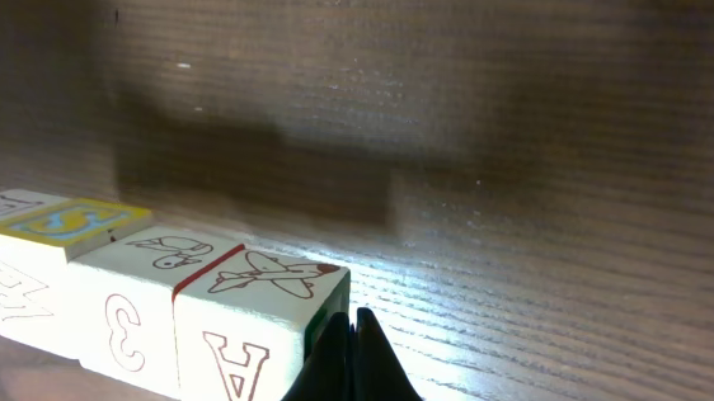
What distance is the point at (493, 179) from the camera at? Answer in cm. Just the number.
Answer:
13.4
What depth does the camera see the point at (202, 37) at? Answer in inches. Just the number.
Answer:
6.0
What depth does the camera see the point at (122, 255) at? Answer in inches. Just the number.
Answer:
4.0
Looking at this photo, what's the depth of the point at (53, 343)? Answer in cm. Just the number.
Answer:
10.4
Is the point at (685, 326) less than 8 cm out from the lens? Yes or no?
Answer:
no
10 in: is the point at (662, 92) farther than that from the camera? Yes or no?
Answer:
no
